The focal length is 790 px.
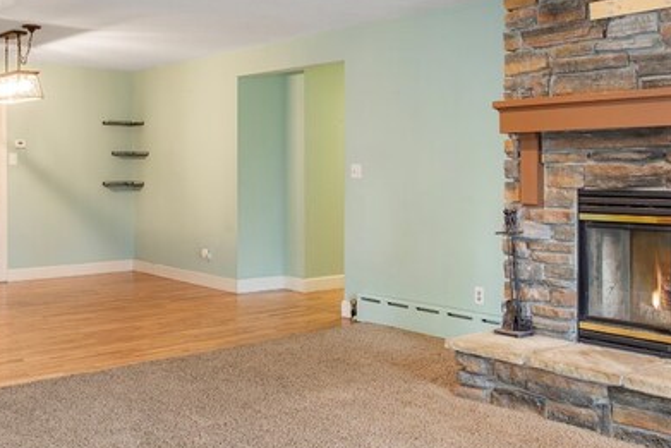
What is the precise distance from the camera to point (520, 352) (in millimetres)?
3851

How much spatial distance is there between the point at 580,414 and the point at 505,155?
1.68m

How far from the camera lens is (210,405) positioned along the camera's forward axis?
12.8 feet

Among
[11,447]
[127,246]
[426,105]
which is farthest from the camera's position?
[127,246]

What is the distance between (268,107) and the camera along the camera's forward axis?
25.6 ft

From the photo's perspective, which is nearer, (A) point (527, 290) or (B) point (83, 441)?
(B) point (83, 441)

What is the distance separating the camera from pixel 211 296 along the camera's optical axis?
7.41 metres

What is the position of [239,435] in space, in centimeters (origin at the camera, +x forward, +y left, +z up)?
(348, 43, -94)

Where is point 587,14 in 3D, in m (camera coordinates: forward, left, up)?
(4.03, -1.28, 1.06)

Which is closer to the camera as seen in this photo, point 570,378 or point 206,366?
point 570,378

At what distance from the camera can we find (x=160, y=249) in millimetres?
8736

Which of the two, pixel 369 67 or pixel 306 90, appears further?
pixel 306 90

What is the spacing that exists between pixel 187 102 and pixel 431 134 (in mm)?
3457

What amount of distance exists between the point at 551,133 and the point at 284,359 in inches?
82.2

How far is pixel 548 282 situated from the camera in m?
4.24

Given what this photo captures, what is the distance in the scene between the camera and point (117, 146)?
899cm

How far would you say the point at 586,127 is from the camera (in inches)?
153

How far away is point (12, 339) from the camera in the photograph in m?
5.46

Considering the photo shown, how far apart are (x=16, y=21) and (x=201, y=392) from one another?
357cm

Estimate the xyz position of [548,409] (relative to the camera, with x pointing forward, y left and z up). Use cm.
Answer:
(375, -101, -88)

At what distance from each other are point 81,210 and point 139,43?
2496 millimetres

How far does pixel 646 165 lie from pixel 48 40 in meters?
5.19

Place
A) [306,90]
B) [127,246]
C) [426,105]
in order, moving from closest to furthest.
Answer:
[426,105] → [306,90] → [127,246]
